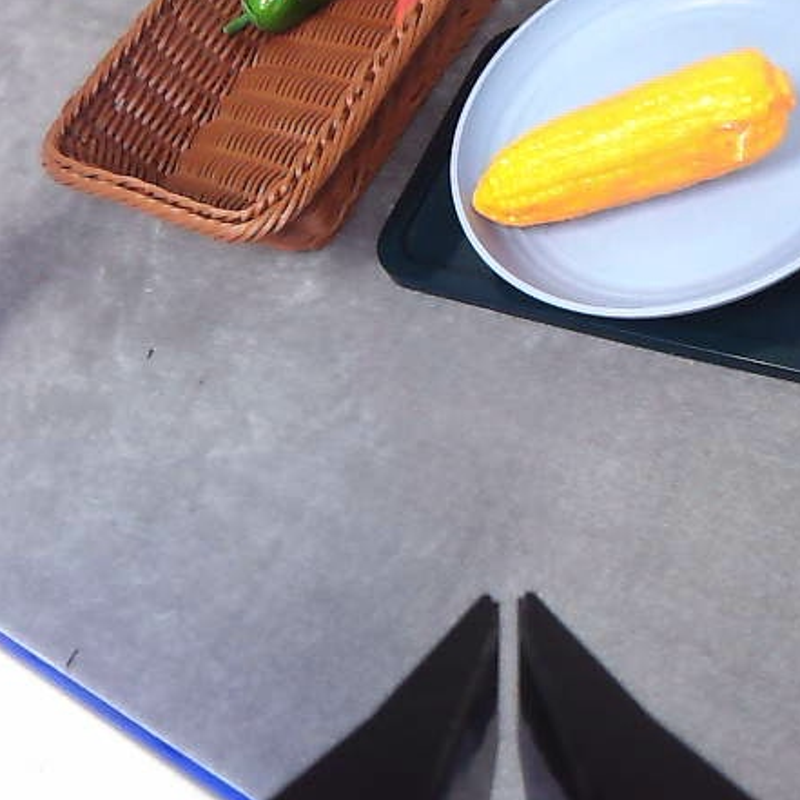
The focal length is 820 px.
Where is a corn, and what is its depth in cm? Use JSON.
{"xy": [681, 129], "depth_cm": 31.9}
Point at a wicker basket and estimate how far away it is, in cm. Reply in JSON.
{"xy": [249, 135], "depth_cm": 49.6}
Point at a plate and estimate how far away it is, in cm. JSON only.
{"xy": [701, 247], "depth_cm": 34.1}
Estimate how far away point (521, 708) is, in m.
0.106
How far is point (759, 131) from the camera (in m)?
0.315
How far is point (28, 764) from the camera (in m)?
0.366
